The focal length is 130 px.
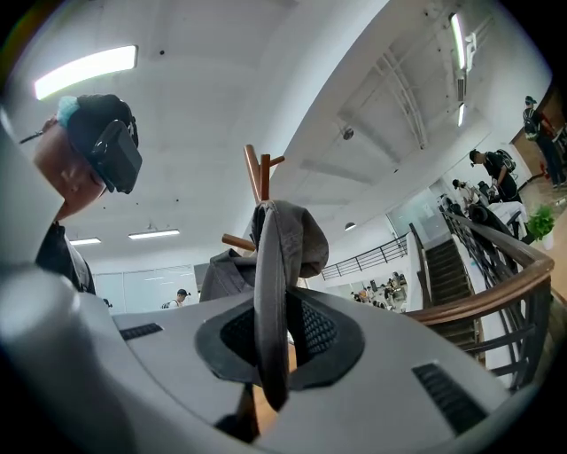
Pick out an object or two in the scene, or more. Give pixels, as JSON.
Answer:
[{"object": "potted plant", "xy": [540, 221]}, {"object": "staircase", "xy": [447, 256]}]

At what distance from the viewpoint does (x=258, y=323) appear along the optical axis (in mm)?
67

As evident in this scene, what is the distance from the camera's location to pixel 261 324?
6.7 cm

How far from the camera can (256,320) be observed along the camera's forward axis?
67 millimetres
